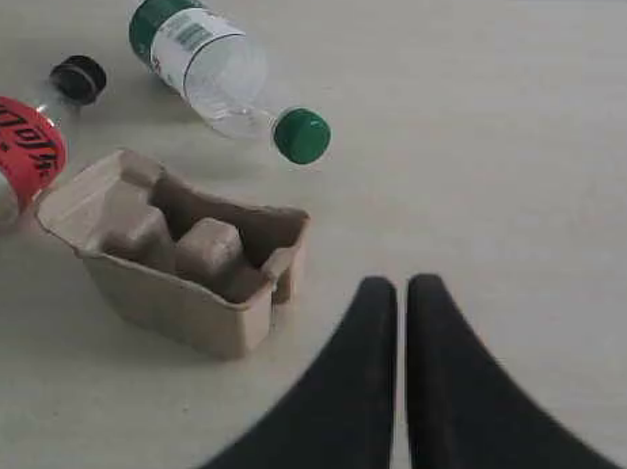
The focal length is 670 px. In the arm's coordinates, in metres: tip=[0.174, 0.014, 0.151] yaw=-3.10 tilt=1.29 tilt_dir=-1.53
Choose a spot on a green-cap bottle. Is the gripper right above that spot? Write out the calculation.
Green-cap bottle: pixel (219, 71)
Spot straight below the gripper: below the picture
Offset right in the picture ≈ -0.120 m
Offset up in the picture ≈ 0.317 m
Picture right, in the arm's axes = (cos(yaw), sin(yaw)) = (cos(-3.10), sin(-3.10)) = (-0.999, -0.042)
Picture up, in the arm's axes = (-sin(yaw), cos(yaw)) = (0.042, -0.999)
Move = offset right × picture right + offset up × picture up = -0.120 × (-0.999, -0.042) + 0.317 × (0.042, -0.999) = (0.133, -0.312) m
Target = tip + move = (0.174, 0.014) + (0.133, -0.312) = (0.307, -0.298) m
Distance to move = √(0.133² + (-0.312)²) = 0.339 m
Lined up (within 0.02 m)? 0.339 ≥ 0.02, so no
